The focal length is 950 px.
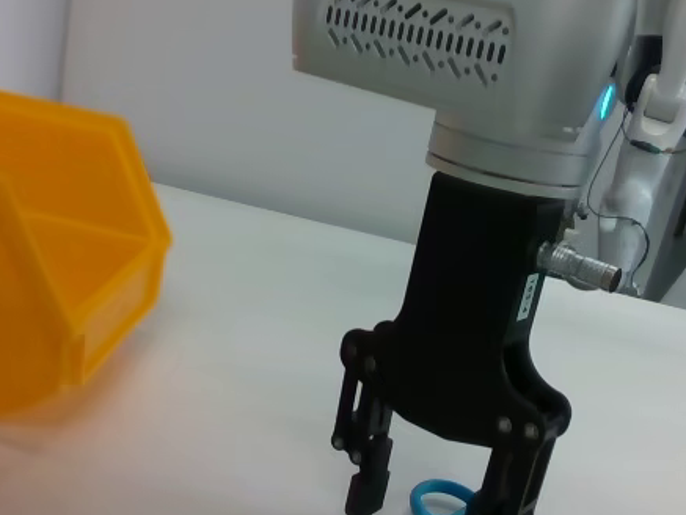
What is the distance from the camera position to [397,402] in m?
0.34

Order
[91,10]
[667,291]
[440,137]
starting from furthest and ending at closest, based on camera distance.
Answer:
[667,291], [91,10], [440,137]

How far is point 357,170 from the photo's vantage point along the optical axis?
0.81 metres

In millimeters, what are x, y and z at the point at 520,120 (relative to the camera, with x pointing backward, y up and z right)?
(-284, 41, 52)

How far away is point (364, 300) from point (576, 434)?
0.18 metres

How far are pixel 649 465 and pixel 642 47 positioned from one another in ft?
5.07

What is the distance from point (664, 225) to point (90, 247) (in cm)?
165.7

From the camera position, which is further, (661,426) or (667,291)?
(667,291)

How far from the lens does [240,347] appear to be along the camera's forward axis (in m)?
0.55

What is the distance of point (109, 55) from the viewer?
0.81 metres

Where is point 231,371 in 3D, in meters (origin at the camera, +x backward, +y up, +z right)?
(-0.520, -0.062, -0.061)

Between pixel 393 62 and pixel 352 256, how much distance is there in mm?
448

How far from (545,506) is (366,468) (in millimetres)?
117

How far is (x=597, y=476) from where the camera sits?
0.49 meters

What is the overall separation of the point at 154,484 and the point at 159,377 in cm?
9.7

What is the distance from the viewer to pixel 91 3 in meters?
0.80

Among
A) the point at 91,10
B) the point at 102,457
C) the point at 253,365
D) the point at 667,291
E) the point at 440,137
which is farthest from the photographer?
the point at 667,291

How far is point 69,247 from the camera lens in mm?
508

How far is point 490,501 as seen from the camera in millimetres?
336

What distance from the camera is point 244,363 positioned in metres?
0.53

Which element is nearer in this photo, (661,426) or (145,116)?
(661,426)

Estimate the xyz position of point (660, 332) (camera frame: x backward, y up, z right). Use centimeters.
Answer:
(-71.4, -5.5, 23.4)

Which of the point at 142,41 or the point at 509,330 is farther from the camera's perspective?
the point at 142,41
